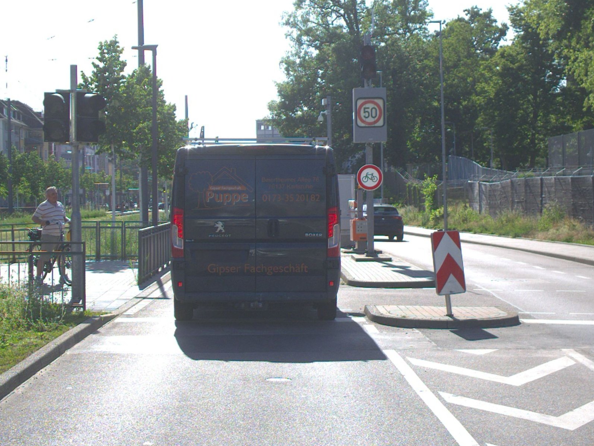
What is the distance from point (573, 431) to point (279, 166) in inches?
266

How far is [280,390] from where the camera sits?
10.3m

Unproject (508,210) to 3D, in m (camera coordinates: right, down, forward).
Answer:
(8.72, -0.52, 53.00)

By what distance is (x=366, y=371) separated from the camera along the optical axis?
37.7 ft

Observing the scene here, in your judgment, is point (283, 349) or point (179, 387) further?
point (283, 349)

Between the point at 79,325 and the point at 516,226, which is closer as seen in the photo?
the point at 79,325

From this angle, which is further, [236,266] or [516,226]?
[516,226]

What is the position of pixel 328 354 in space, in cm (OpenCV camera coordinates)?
(31, 129, 1267)

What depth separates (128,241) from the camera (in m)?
31.7

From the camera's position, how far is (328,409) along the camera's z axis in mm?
9331

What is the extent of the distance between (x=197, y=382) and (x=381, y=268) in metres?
15.3

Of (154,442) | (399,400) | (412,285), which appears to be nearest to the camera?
(154,442)

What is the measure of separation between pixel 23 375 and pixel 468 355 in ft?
14.9

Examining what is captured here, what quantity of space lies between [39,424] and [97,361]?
11.0ft

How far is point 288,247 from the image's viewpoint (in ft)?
48.1

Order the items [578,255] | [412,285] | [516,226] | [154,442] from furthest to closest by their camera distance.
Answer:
[516,226]
[578,255]
[412,285]
[154,442]

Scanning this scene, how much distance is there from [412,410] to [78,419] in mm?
2392

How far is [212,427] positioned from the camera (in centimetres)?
865

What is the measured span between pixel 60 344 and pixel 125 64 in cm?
2211

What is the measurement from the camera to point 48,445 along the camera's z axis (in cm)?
784

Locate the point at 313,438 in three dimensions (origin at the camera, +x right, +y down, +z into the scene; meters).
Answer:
(0.10, 1.39, 8.32)

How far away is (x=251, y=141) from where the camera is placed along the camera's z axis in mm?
15815

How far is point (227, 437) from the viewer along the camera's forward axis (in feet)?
26.9
